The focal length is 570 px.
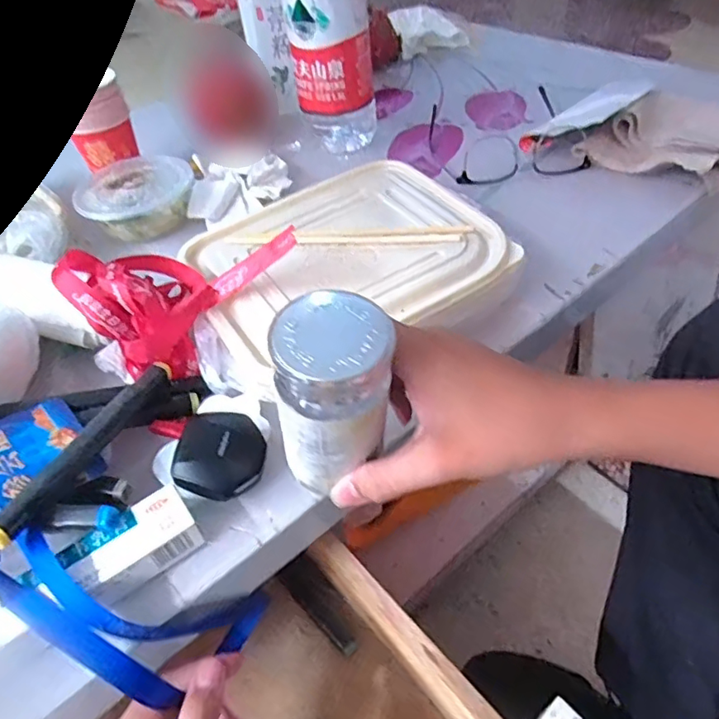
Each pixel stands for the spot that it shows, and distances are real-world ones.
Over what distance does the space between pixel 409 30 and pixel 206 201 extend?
0.451 metres

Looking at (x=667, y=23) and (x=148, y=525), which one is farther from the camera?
(x=667, y=23)

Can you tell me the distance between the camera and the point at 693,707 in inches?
17.39

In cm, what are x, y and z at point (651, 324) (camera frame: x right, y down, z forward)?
(36.0, -4.3, 69.9)

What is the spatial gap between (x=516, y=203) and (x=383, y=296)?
20.6 cm

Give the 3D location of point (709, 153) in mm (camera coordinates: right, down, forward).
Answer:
(320, -189, 519)

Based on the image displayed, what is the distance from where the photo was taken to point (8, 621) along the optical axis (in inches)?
11.02

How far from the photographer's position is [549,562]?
0.735 metres

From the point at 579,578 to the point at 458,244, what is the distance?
0.510 meters

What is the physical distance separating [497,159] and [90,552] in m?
0.477

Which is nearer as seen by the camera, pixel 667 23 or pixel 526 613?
pixel 526 613

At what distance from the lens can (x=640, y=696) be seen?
0.477 m

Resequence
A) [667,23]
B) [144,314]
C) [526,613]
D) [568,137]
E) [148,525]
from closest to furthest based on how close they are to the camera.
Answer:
[148,525] → [144,314] → [568,137] → [526,613] → [667,23]

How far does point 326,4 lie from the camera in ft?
1.702

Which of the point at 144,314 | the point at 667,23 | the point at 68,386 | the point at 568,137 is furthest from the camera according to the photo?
the point at 667,23

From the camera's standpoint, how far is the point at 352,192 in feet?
1.617

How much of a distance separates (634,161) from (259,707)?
57.9cm

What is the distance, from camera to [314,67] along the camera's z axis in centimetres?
56.4

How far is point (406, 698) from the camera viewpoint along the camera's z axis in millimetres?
414

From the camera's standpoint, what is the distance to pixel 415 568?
70.8 cm

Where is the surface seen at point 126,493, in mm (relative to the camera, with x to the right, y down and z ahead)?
(-140, 80, 339)

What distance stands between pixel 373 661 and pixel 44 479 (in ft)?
0.888

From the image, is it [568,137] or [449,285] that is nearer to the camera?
[449,285]
